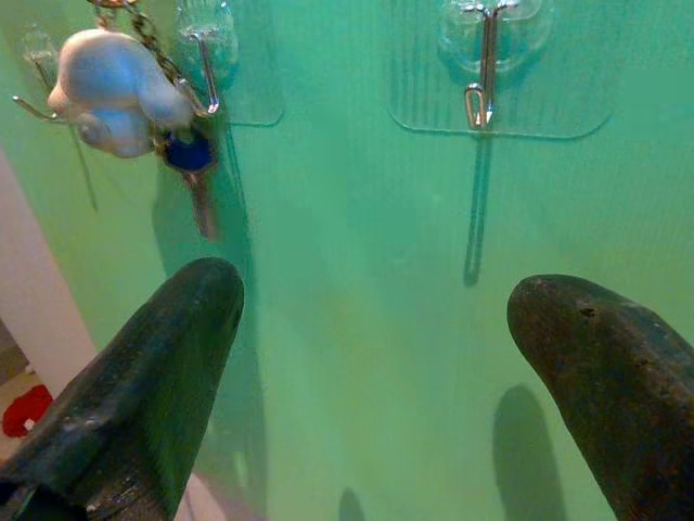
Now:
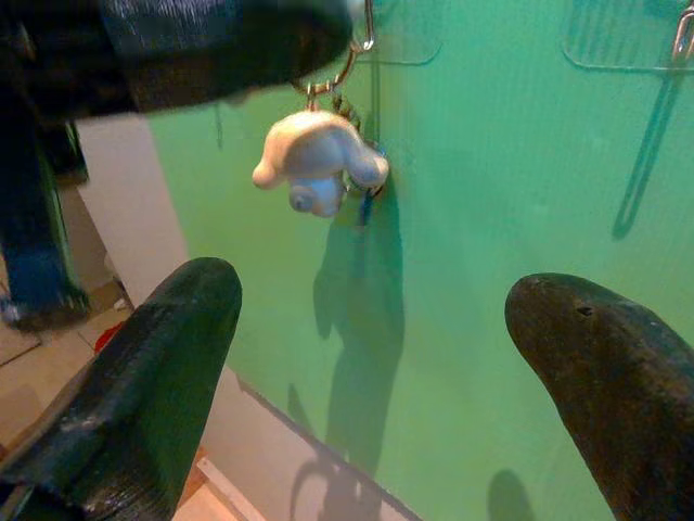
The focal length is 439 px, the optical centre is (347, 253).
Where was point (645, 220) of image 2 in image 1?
[488, 269]
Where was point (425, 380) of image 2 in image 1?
[330, 430]
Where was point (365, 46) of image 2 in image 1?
[211, 109]
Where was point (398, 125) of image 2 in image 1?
[259, 185]
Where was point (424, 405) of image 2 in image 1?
[334, 455]
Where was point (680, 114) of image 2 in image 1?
[496, 172]
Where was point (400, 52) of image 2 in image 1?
[248, 115]
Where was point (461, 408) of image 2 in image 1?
[367, 455]
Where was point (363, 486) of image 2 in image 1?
out of view
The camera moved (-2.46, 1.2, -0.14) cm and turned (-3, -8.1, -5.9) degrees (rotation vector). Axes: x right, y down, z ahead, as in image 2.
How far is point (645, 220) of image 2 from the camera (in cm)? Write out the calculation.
Same point in image 1: (488, 269)
Lens distortion: small
Corrected for the turn = (488, 269) rotated by (3, 8.1, 5.9) degrees = (558, 265)
Parallax in x = 558 − 645 = -87 px
Pixels from centre = 558 − 347 = 211 px
Depth = (focal length × move right − pixels from centre × move ahead) / parallax = (439 × (-2.46) − 211 × (-0.14)) / (-87) = (-1079.94 − (-29.54)) / (-87) = -1050.4 / (-87) = 12.1 cm
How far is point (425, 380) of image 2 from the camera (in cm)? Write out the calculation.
Same point in image 1: (330, 430)
Lens distortion: small
Corrected for the turn = (330, 430) rotated by (3, 8.1, 5.9) degrees = (375, 405)
Parallax in x = 375 − 425 = -50 px
Pixels from centre = 375 − 347 = 28 px
Depth = (focal length × move right − pixels from centre × move ahead) / parallax = (439 × (-2.46) − 28 × (-0.14)) / (-50) = (-1079.94 − (-3.92)) / (-50) = -1076.02 / (-50) = 21.5 cm
